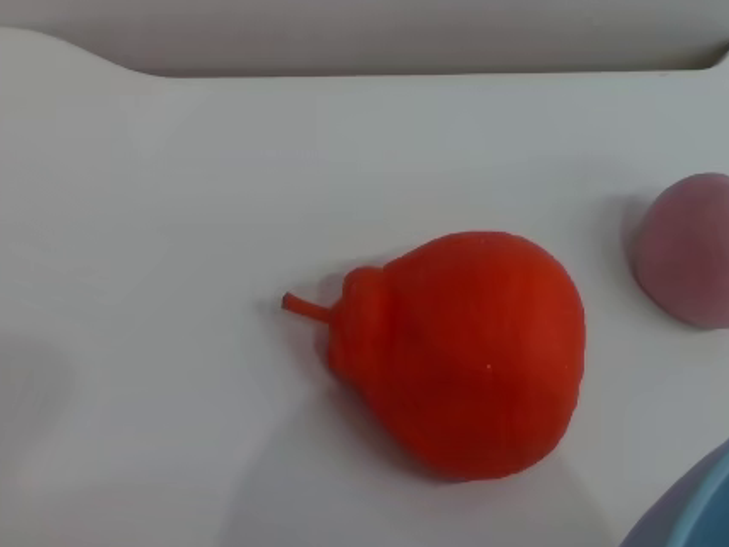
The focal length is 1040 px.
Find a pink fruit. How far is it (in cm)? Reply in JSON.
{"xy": [712, 249], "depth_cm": 41.3}
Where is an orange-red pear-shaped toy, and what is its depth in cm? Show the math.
Location: (459, 338)
Edge pixels: (412, 253), (497, 476)
Apparent size = sqrt((497 - 412)^2 + (476 - 253)^2) = 239 px
True size ≈ 7.9 cm
Depth = focal length * true size / apparent size = 1040 * 7.9 / 239 = 34.4 cm
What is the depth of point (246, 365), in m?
0.351
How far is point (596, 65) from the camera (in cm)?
54.4
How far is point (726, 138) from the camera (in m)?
0.520
